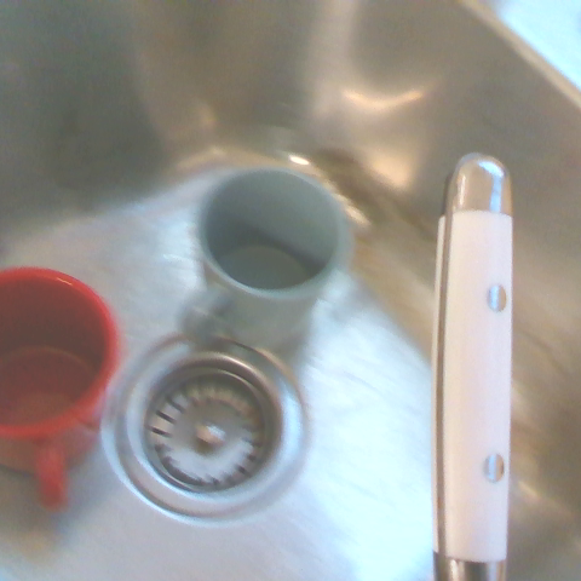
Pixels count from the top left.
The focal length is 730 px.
Can you tell how far the drain strainer @ 207,424 is from the camera? (in meters) Format: JSON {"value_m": 0.463}
Judging by the image, how wide do you think the drain strainer @ 207,424 is? (in meters) Format: JSON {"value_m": 0.118}
